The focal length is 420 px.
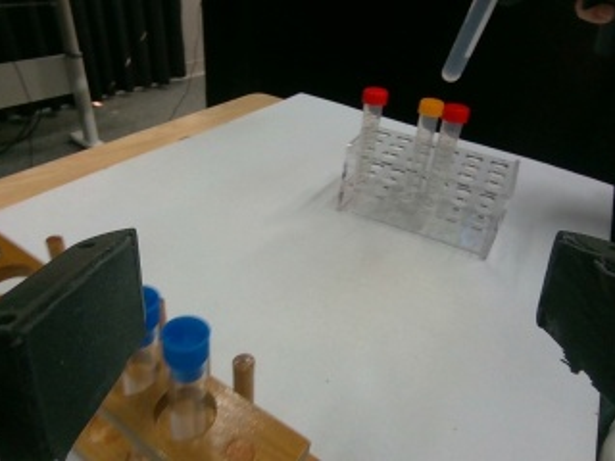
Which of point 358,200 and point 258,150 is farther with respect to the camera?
point 258,150

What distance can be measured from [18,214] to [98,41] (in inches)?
83.70

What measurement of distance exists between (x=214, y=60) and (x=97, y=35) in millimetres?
970

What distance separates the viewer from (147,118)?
2.15 metres

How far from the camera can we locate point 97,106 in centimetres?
221.0

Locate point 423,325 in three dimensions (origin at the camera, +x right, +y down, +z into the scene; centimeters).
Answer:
(8.9, 7.3, 32.0)

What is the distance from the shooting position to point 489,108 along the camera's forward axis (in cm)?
101.4

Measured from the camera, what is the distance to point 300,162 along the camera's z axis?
0.53 metres

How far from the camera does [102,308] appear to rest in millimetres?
71

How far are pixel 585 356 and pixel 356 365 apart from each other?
0.22m

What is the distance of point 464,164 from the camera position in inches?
15.94

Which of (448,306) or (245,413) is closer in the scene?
(245,413)

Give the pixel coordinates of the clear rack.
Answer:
(462,206)

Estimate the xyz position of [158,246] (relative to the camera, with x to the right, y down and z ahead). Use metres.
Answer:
(-0.132, 0.014, 0.367)

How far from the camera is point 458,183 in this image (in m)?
0.37

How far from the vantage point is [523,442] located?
0.25m

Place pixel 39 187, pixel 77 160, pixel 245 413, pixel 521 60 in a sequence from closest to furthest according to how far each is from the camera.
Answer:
pixel 245 413
pixel 39 187
pixel 77 160
pixel 521 60

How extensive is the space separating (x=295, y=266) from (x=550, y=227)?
0.29 metres
